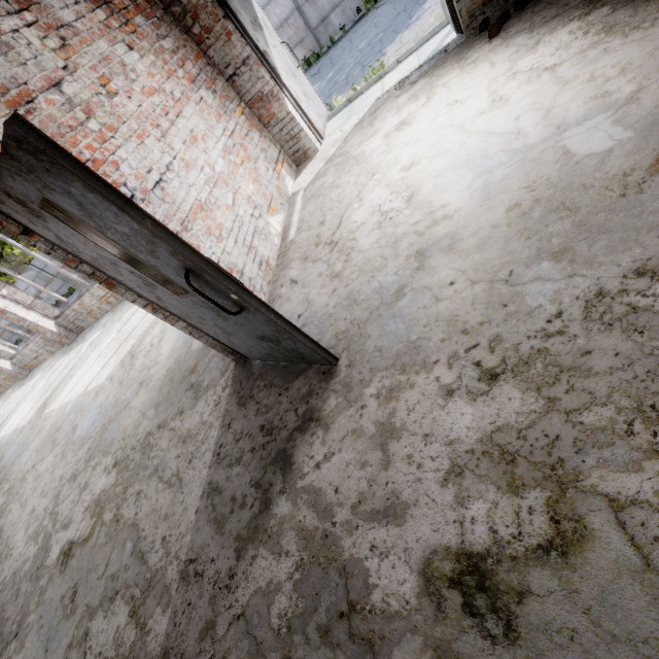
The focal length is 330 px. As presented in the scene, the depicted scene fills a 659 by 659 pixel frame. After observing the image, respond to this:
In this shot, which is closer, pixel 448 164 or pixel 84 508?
pixel 448 164

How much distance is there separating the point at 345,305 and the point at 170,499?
7.94ft

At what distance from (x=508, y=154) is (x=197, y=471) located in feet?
12.5

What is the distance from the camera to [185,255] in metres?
1.76

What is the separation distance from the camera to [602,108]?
2.30 meters

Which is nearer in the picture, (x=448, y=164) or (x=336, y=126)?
(x=448, y=164)

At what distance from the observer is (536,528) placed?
138 centimetres

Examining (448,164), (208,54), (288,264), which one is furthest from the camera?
(208,54)

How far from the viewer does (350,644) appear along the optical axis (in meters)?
1.58

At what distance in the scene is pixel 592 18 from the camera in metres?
2.88

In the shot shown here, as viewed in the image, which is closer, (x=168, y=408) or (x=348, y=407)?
(x=348, y=407)

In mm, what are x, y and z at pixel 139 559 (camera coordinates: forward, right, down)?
(2887, -1664, 2016)

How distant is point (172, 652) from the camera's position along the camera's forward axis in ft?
7.17

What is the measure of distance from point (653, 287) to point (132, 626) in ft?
13.3

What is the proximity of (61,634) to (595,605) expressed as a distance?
4285 mm

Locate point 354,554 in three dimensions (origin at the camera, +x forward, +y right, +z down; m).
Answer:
(1.79, 0.14, 1.22)

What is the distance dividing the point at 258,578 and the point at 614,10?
16.8 ft

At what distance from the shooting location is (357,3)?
14.6 meters

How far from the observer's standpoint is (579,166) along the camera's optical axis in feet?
7.14

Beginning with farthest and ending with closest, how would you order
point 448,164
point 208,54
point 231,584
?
point 208,54 → point 448,164 → point 231,584

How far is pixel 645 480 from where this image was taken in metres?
1.26

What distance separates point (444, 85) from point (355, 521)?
4643mm

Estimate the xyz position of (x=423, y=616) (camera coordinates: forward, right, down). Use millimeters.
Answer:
(1468, 420, 1277)
